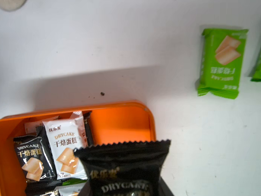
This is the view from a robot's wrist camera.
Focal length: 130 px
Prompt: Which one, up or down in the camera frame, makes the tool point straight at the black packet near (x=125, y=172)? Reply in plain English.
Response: I'd say up.

